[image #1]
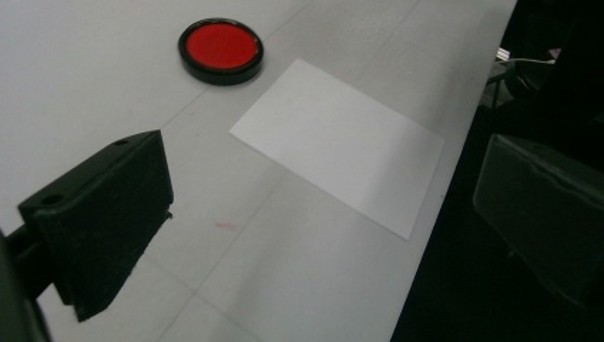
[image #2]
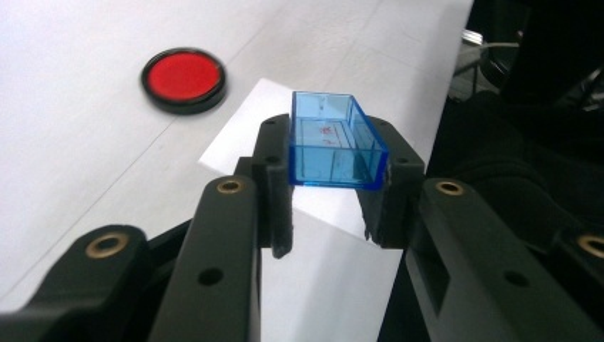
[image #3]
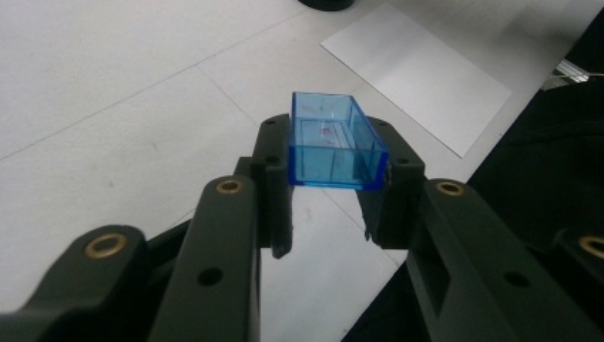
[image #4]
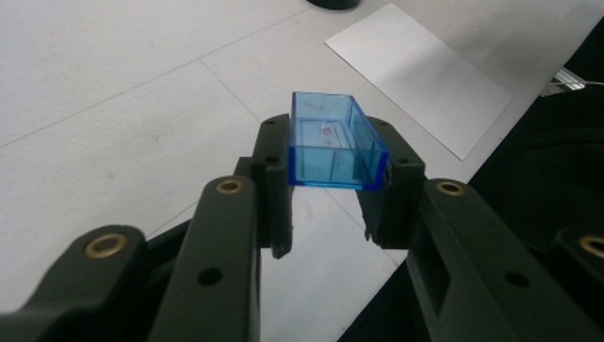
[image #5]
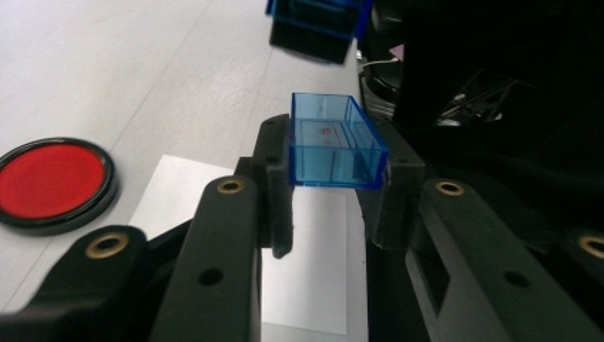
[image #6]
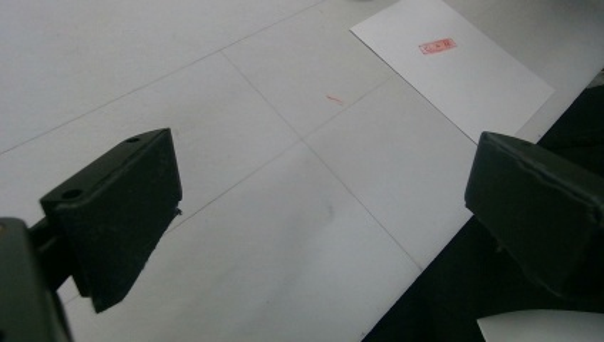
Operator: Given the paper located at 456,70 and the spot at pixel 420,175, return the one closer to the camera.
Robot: That's the spot at pixel 420,175.
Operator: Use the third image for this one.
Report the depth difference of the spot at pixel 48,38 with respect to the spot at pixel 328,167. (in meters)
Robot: 0.12 m.
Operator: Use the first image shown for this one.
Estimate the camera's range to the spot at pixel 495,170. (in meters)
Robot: 0.07 m, roughly.
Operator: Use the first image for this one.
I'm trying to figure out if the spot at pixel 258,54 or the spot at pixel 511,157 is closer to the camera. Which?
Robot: Closer: the spot at pixel 511,157
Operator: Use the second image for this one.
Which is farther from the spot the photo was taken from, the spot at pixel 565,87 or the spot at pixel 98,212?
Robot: I think the spot at pixel 565,87.
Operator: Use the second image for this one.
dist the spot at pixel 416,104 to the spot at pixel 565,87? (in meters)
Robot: 0.25 m
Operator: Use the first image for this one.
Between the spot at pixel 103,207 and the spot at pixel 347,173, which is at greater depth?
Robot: I'd go with the spot at pixel 347,173.
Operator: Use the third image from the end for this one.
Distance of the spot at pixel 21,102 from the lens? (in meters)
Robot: Around 0.18 m.
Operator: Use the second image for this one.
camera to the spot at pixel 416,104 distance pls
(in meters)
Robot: Estimated at 0.29 m.
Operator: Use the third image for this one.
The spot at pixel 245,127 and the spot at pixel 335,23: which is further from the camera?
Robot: The spot at pixel 335,23 sits farther back.
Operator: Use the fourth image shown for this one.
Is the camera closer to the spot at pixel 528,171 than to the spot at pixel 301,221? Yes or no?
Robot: no
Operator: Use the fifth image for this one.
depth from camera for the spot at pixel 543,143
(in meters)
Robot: Somewhere near 0.30 m.
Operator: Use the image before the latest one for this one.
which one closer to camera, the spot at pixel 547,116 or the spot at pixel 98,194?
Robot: Closer: the spot at pixel 98,194
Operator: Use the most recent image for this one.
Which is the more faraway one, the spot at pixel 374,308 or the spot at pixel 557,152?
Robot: The spot at pixel 557,152 lies farther out.
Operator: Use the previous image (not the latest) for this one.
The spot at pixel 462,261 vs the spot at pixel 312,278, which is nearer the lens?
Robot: I'd say the spot at pixel 462,261.
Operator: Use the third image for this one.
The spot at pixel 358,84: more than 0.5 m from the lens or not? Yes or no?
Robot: no
